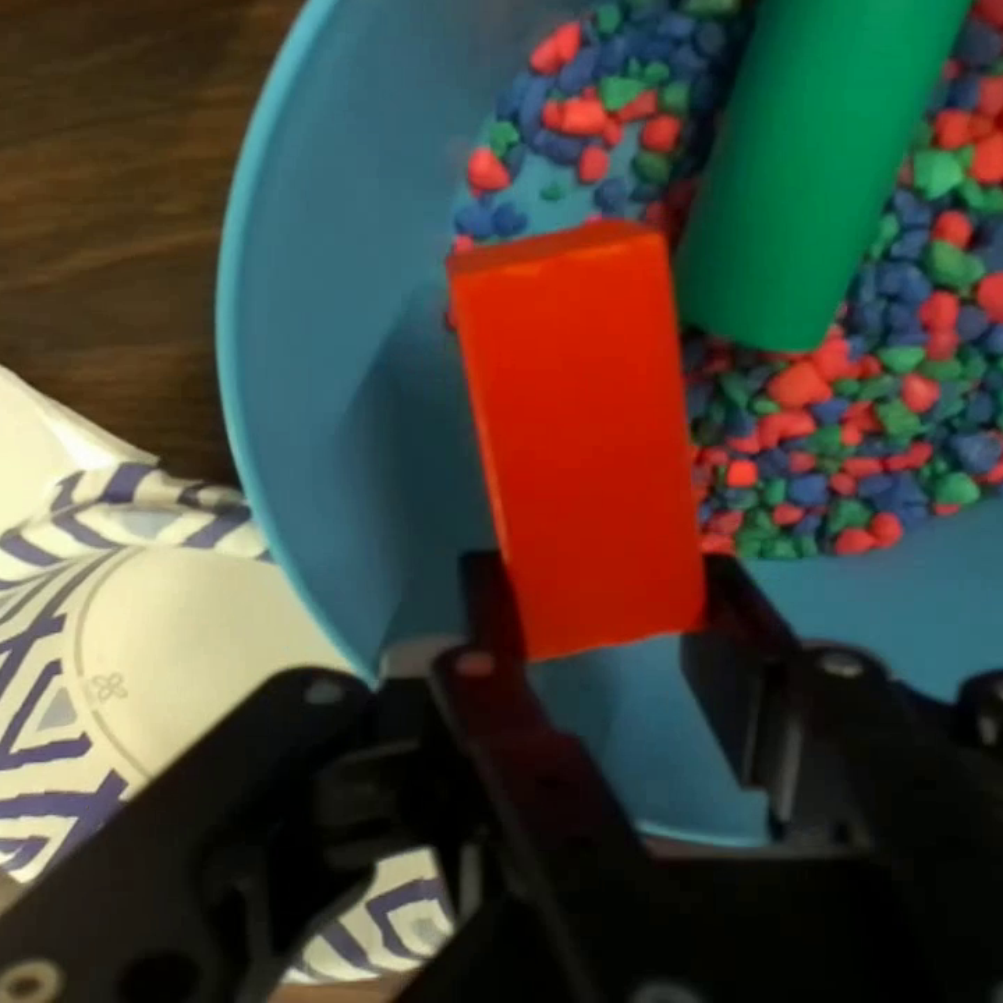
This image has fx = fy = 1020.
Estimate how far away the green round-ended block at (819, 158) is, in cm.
16.3
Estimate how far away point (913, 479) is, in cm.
20.7
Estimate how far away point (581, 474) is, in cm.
14.7
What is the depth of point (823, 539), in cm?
21.7
